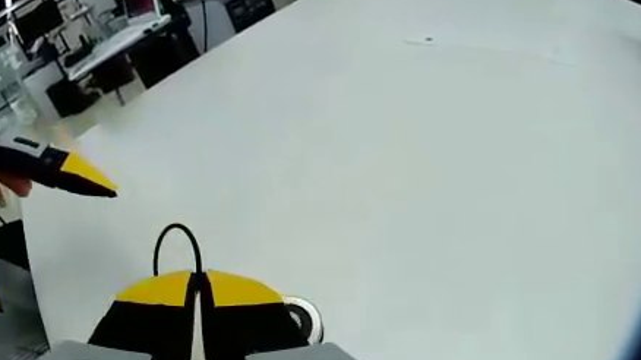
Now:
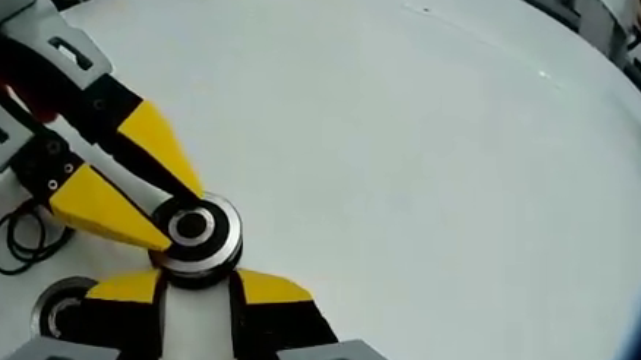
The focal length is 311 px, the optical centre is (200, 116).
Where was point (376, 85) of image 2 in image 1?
[397, 144]
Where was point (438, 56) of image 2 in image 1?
[446, 89]
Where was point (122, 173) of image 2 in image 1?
hidden
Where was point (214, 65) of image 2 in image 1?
[254, 163]
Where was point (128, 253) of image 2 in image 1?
hidden
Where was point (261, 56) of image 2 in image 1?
[292, 143]
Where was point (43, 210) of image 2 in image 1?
hidden
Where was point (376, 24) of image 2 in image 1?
[385, 74]
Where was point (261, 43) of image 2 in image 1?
[289, 129]
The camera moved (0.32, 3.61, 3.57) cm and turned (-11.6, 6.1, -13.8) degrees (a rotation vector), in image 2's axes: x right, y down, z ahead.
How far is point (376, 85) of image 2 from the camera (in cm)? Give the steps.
Same point in image 1: (397, 144)
Lens distortion: too large to triangulate
Estimated depth ≈ 20.7 cm
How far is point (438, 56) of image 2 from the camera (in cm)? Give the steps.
Same point in image 1: (446, 89)
Lens distortion: too large to triangulate
Estimated depth ≈ 22.6 cm
